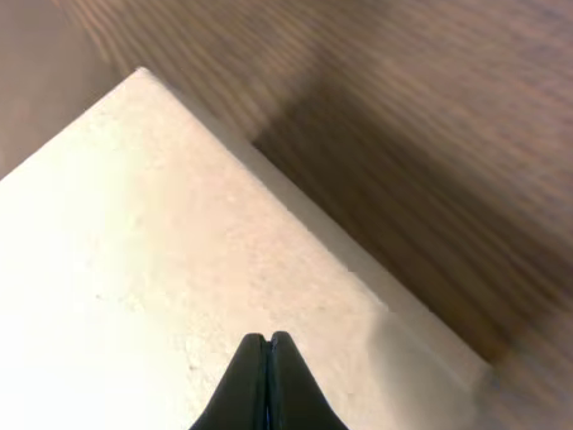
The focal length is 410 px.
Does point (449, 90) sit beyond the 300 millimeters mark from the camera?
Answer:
No.
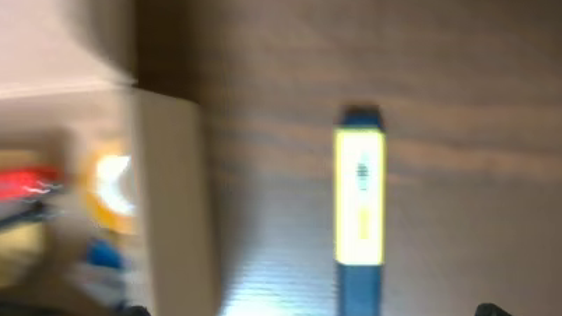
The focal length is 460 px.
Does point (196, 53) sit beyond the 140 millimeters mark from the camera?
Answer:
Yes.
